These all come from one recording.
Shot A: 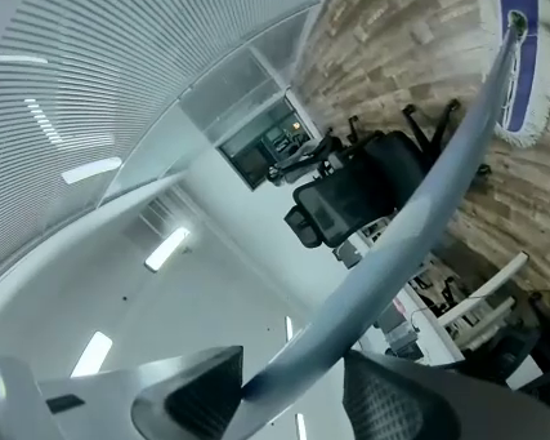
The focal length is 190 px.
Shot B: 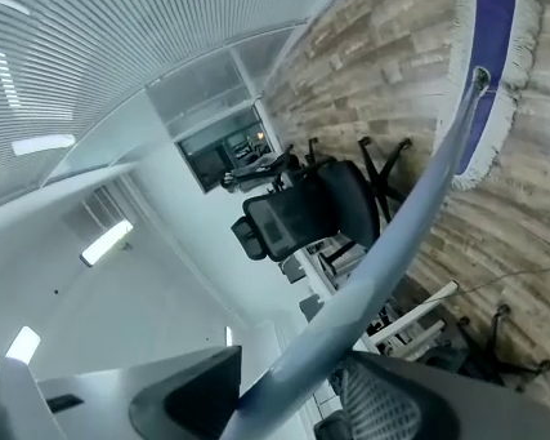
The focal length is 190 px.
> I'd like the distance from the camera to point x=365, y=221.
110 cm
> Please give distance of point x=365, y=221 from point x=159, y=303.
413 cm
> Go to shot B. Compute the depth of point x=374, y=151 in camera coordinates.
145 cm
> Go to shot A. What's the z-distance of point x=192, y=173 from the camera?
413 cm
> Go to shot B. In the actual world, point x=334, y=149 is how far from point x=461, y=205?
147 cm
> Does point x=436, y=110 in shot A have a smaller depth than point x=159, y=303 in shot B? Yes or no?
yes
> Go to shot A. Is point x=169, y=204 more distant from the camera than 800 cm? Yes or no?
no
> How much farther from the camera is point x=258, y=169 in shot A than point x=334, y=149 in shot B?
247 cm
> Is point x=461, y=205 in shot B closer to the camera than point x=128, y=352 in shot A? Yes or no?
yes
